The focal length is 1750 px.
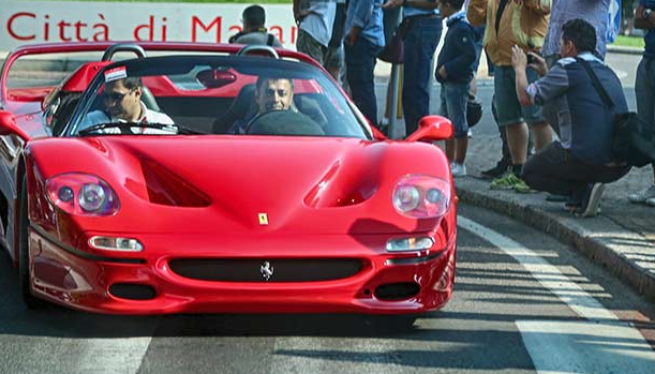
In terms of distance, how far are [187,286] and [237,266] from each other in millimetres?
211

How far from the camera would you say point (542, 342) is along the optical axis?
718 cm

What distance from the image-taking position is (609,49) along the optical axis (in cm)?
3483

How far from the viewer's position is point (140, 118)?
26.6ft

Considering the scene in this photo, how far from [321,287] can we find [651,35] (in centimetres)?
511

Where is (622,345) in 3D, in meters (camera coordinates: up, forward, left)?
(-0.65, 7.20, -1.20)

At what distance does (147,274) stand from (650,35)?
17.9 ft

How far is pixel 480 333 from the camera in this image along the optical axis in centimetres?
732

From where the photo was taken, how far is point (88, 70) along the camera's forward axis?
9117mm

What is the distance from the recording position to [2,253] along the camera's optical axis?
935cm

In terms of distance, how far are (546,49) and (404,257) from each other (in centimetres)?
532

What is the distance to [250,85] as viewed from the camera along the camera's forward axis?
829cm

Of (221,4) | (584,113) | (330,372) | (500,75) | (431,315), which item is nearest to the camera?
(330,372)

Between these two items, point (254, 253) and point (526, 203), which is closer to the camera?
point (254, 253)

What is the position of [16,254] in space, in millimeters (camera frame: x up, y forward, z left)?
(-303, 7817, 1394)

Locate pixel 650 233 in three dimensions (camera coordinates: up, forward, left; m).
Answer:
(-0.26, 10.06, -1.84)

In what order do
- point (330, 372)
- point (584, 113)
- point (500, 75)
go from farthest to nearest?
1. point (500, 75)
2. point (584, 113)
3. point (330, 372)

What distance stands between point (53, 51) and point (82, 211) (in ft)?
9.29

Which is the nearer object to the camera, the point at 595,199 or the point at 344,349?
the point at 344,349

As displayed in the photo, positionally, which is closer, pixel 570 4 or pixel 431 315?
pixel 431 315

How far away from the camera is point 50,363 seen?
6.56 m

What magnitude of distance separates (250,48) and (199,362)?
276 centimetres

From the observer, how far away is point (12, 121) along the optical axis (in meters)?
7.92
